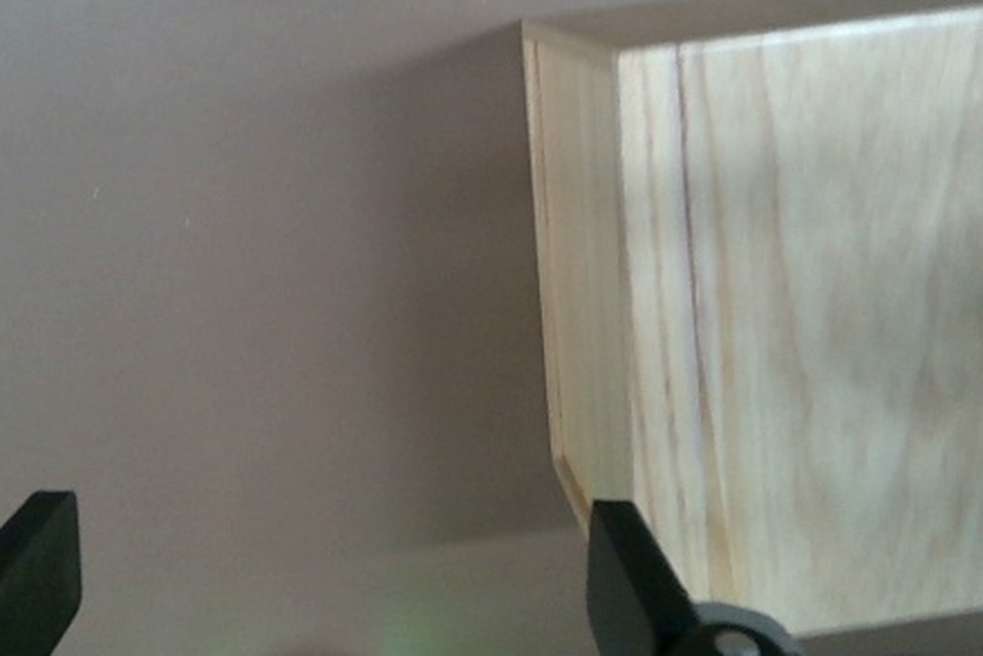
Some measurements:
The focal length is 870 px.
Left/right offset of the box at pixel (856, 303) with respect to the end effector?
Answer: Right: 24.4cm
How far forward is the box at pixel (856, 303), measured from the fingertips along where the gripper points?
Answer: About 27.0cm
